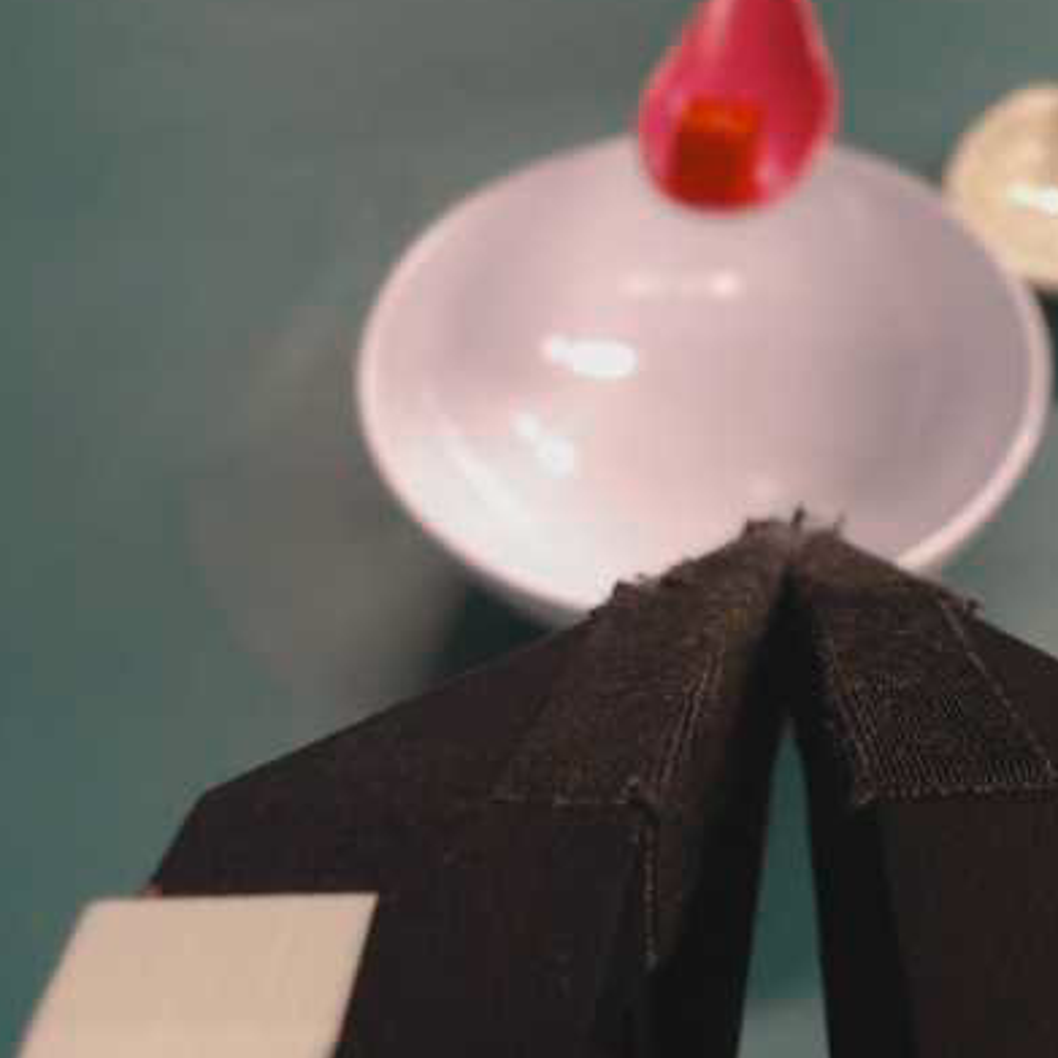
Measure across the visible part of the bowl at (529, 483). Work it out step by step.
Actual size ≈ 14.6 cm
Edges: (357, 405), (1039, 319)
Size in pixels = √((1039 − 357)² + (405 − 319)²) = 687 px
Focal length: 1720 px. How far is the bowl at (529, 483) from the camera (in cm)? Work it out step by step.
Distance from the camera = focal length × actual size / size in pixels = 1720 × 14.6 / 687 = 36.6 cm
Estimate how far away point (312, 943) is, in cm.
6.2
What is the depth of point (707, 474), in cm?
39.4
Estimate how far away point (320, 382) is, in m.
0.416
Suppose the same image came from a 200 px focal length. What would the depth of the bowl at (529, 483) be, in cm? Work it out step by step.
Distance from the camera = focal length × actual size / size in pixels = 200 × 14.6 / 687 = 4.3 cm
